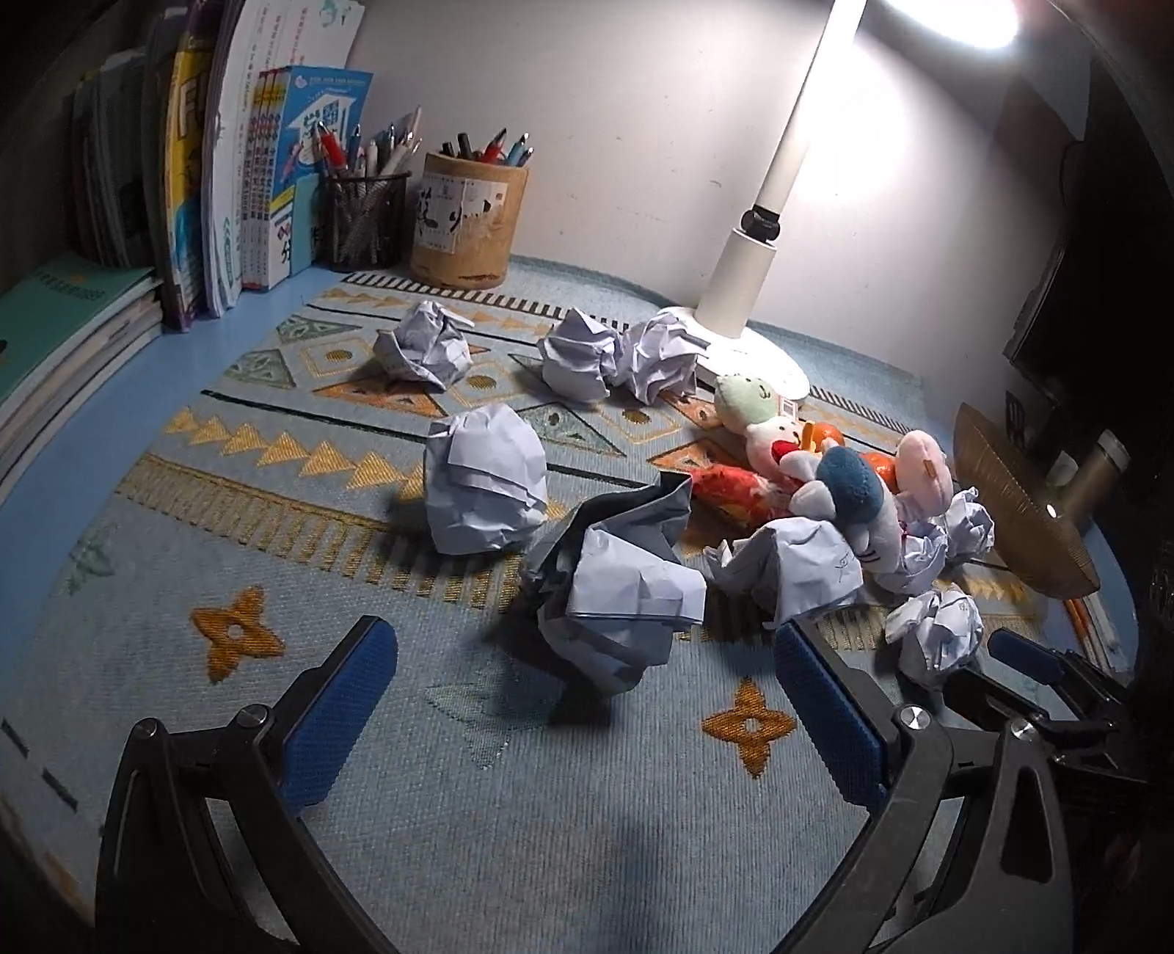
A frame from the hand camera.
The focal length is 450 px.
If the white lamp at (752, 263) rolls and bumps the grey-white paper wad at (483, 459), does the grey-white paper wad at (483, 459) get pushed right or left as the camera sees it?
left

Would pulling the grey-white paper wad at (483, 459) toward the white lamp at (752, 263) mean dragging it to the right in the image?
yes

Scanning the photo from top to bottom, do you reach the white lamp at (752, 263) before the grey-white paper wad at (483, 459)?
yes

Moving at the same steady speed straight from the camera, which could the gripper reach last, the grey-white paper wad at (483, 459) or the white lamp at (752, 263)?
the white lamp

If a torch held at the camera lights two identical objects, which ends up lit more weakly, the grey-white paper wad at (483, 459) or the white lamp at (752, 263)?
the white lamp

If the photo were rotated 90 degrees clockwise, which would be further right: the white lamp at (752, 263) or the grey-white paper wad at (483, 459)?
the white lamp

